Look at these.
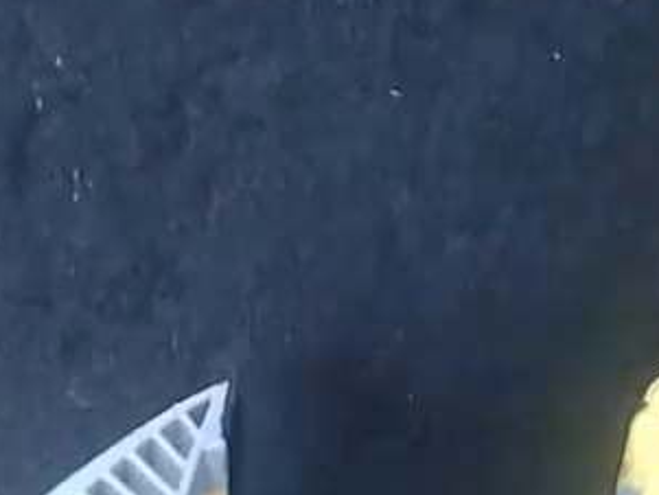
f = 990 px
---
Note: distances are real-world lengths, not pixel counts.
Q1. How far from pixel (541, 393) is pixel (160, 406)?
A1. 5.9cm

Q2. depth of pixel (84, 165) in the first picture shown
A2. 15.3cm

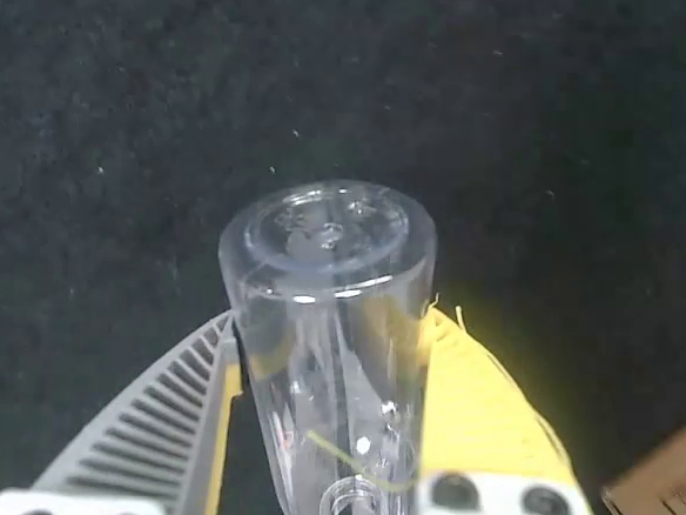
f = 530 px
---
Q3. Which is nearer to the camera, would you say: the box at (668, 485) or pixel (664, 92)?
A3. Pixel (664, 92)

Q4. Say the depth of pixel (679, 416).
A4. 19.5cm

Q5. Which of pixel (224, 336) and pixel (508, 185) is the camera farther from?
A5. Pixel (508, 185)

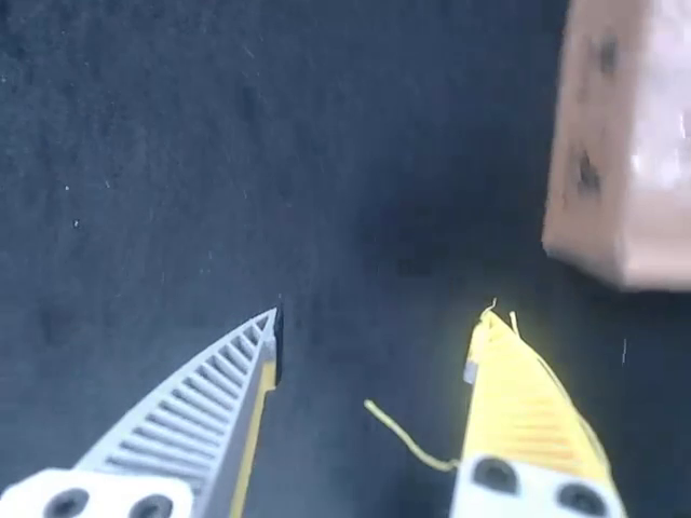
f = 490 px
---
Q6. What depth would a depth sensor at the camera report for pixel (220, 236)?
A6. 17.6cm

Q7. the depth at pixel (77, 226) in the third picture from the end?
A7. 15.2cm

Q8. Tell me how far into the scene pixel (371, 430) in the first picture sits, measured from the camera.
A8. 15.3cm

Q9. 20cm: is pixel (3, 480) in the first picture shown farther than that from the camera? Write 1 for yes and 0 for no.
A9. 0

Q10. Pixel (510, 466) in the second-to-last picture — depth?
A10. 8.6cm

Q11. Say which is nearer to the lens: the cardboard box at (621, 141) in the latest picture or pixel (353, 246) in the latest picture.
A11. The cardboard box at (621, 141) in the latest picture

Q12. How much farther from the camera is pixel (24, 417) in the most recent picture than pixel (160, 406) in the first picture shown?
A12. 3.9cm

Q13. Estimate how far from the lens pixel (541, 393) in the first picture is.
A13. 15.6cm

